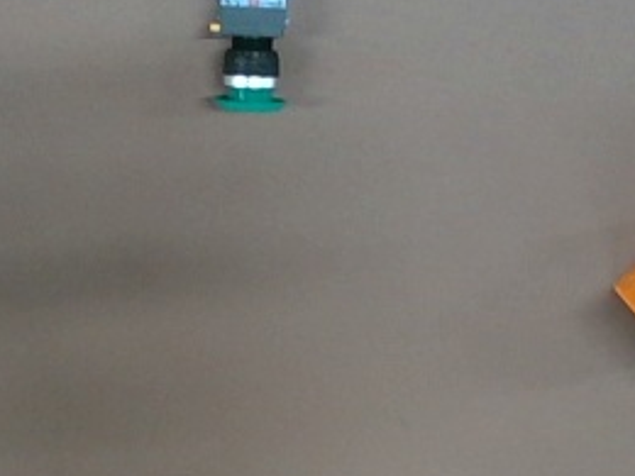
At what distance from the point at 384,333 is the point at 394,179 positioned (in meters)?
0.093

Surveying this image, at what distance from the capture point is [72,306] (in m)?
0.548

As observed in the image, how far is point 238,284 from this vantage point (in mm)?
546

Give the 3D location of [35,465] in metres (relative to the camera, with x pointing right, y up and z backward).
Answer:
(-0.175, -0.141, -0.581)

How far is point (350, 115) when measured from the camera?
0.516 metres

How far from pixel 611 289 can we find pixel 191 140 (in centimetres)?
25.5

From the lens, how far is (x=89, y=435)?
575mm

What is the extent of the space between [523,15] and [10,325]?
338 millimetres

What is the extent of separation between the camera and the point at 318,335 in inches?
21.93

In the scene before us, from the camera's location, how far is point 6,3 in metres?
0.494

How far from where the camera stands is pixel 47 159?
1.708 ft

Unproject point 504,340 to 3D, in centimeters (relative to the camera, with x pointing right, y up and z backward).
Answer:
(11.0, -6.0, -56.0)

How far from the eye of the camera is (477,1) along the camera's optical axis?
1.635 ft

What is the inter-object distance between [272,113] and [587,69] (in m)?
0.171

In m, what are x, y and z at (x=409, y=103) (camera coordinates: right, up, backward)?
(0.049, 0.073, -0.515)

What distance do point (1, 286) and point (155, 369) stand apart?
0.335 ft

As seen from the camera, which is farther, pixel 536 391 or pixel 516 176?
pixel 536 391

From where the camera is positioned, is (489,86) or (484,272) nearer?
(489,86)

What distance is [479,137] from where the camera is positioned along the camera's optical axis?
0.521m

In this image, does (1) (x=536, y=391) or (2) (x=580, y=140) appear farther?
(1) (x=536, y=391)

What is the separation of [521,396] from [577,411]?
36 mm
